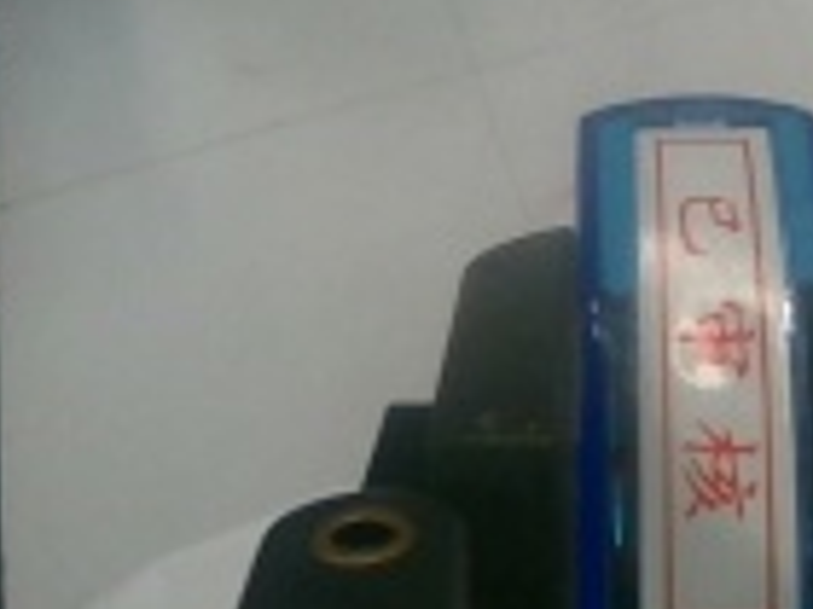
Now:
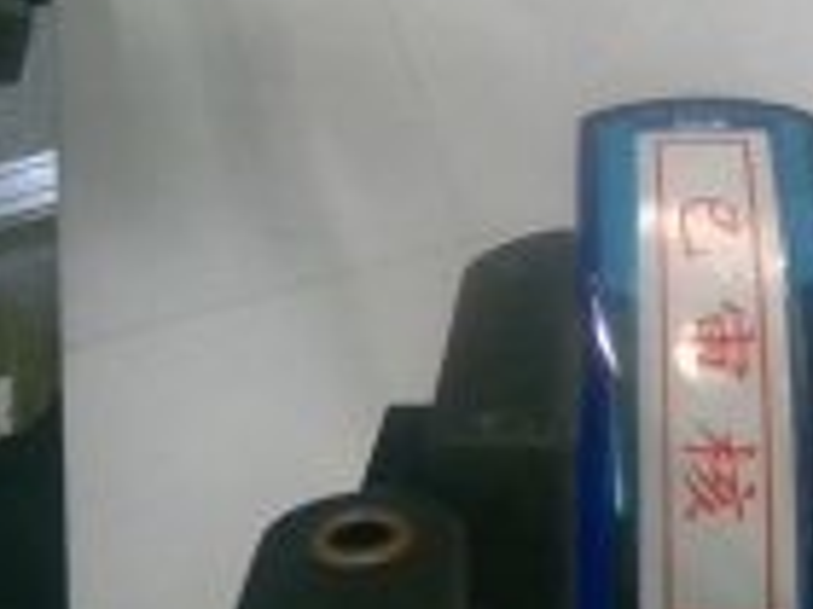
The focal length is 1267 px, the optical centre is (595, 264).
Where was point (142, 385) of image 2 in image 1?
[89, 249]
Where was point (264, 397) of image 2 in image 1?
[232, 261]
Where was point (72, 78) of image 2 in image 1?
out of view
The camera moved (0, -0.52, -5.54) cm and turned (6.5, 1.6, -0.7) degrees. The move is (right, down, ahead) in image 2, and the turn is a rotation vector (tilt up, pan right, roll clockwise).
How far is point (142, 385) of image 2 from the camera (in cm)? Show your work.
In image 1: (89, 249)
Lens distortion: small
Without the rotation = (89, 249) rotated by (-6.5, -1.6, 0.7) degrees = (44, 387)
Disparity in x = 44 − 142 = -98 px
Pixels from centre = 44 − 595 = -551 px
Depth = (focal length × move right − pixels from centre × move ahead) ÷ disparity = (1267 × 0 − (-551) × (-5.54)) ÷ (-98) = (0 − 3052.54) ÷ (-98) = -3052.54 ÷ (-98) = 31.1 cm
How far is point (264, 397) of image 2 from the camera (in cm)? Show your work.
In image 1: (232, 261)
Lens distortion: small
Without the rotation = (232, 261) rotated by (-6.5, -1.6, 0.7) degrees = (190, 401)
Disparity in x = 190 − 264 = -74 px
Pixels from centre = 190 − 595 = -405 px
Depth = (focal length × move right − pixels from centre × move ahead) ÷ disparity = (1267 × 0 − (-405) × (-5.54)) ÷ (-74) = (0 − 2243.7) ÷ (-74) = -2243.7 ÷ (-74) = 30.3 cm
